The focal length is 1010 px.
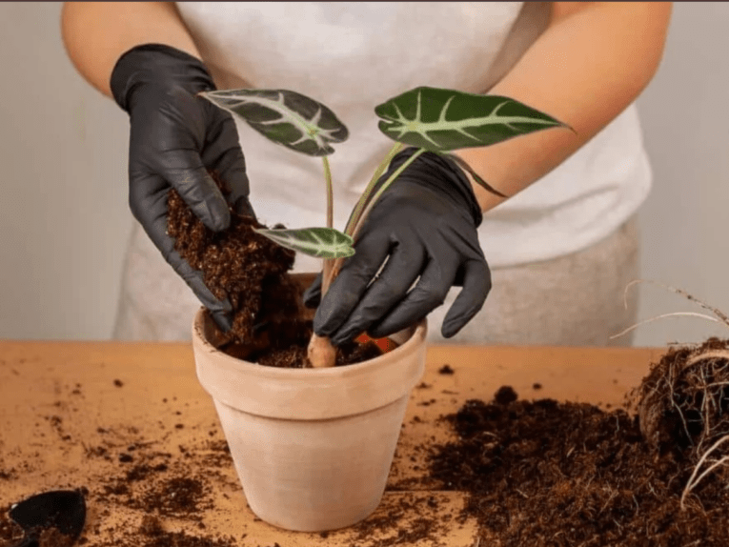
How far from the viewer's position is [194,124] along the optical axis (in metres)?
1.05

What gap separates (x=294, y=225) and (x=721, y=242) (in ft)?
3.96

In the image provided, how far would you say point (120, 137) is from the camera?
7.34 feet

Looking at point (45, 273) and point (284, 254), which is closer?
point (284, 254)

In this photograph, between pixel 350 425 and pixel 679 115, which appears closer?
pixel 350 425

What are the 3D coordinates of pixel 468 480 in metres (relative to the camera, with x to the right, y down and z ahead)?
(0.11, 0.21, 1.05)

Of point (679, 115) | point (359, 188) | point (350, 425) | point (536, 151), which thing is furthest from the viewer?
point (679, 115)

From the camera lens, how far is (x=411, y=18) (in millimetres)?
1474

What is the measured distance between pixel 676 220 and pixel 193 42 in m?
1.26

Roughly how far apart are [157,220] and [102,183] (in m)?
1.32

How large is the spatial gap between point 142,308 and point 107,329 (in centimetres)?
81

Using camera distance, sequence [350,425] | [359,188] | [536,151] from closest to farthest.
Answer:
[350,425] < [536,151] < [359,188]

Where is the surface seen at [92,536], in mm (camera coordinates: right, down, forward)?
(-259, 250, 959)

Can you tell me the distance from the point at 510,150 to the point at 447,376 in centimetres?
30

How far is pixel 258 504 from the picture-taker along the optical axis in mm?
988

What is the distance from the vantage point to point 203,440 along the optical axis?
3.74 feet

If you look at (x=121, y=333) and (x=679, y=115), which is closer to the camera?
(x=121, y=333)

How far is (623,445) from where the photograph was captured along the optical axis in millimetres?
1025

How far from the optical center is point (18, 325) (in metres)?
2.33

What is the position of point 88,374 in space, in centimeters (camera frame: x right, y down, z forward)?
(-35, 13, 126)

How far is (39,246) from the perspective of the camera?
7.47 ft

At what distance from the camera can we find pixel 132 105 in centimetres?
111

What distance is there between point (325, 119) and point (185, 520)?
0.42 meters
